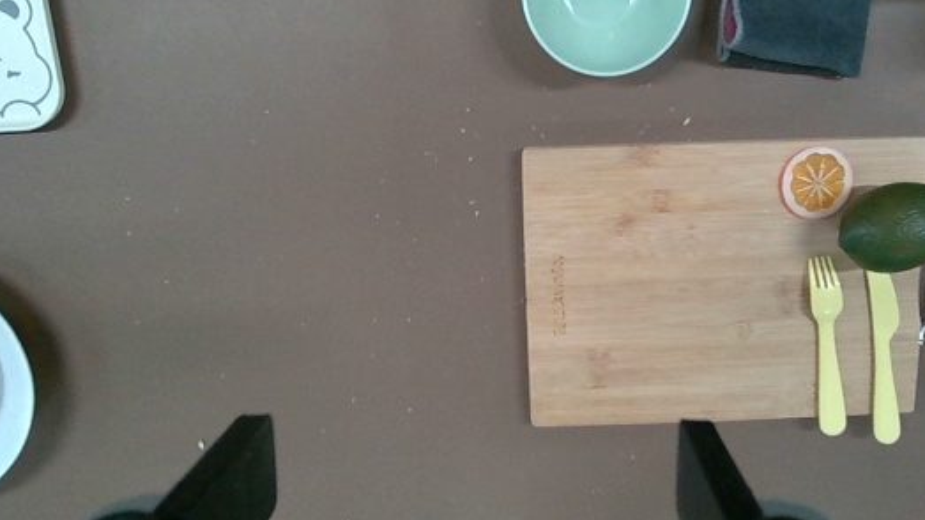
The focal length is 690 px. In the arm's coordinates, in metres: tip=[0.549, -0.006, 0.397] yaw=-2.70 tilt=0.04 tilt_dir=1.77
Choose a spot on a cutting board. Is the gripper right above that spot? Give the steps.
Cutting board: at (667, 253)
Where the gripper would land: (514, 186)
Error right in the image ≈ 0.123 m
Error up in the image ≈ -0.055 m
Image right, in the arm's axes = (cos(yaw), sin(yaw)) = (cos(-2.70), sin(-2.70)) = (-0.904, -0.427)
Image up, in the arm's axes = (-sin(yaw), cos(yaw)) = (0.427, -0.904)
Move = error right × image right + error up × image up = 0.123 × (-0.904, -0.427) + (-0.055) × (0.427, -0.904) = (-0.135, -0.003) m
Goal = tip + move = (0.549, -0.006) + (-0.135, -0.003) = (0.414, -0.009) m
Length of the move = √((-0.135)² + (-0.003)²) = 0.135 m
Lined up (within 0.02 m)? 0.135 ≥ 0.02, so no
